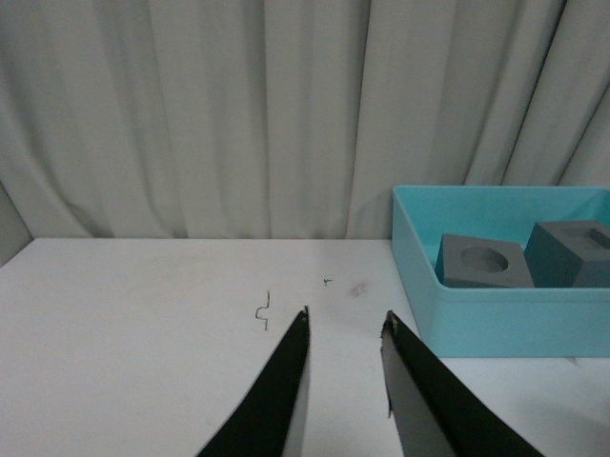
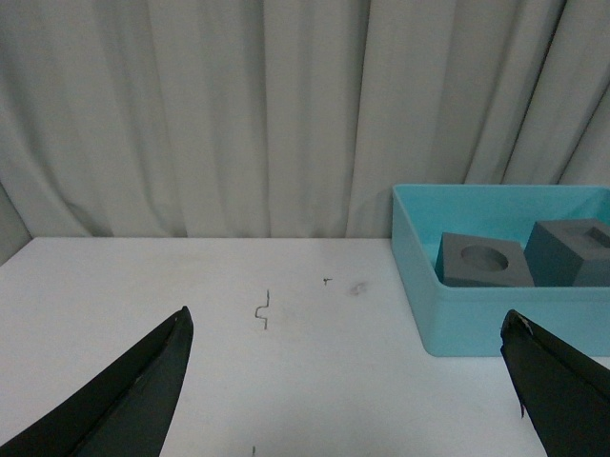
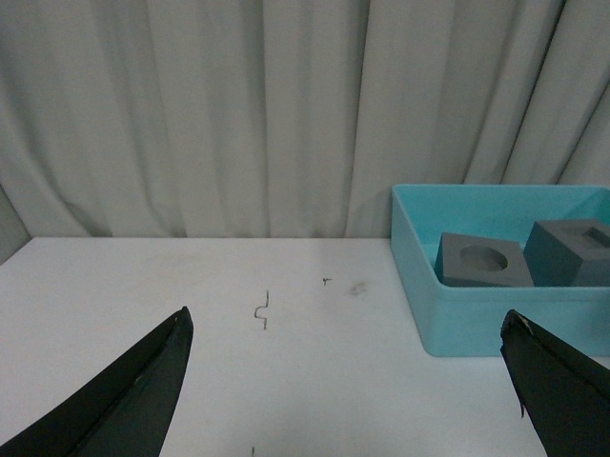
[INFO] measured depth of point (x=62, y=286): 518 millimetres
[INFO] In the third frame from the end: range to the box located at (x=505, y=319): 373 millimetres
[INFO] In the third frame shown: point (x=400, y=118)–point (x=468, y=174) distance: 137 millimetres
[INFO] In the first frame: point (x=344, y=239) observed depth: 617 millimetres
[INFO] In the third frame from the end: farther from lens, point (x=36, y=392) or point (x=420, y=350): point (x=36, y=392)
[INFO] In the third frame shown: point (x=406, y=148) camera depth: 516 millimetres
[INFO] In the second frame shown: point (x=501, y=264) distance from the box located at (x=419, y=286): 98 millimetres
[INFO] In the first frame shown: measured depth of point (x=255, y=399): 68 millimetres
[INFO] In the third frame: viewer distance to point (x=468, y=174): 541 millimetres
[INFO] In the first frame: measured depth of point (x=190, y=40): 437 millimetres
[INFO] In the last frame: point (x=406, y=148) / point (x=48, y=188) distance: 522 millimetres
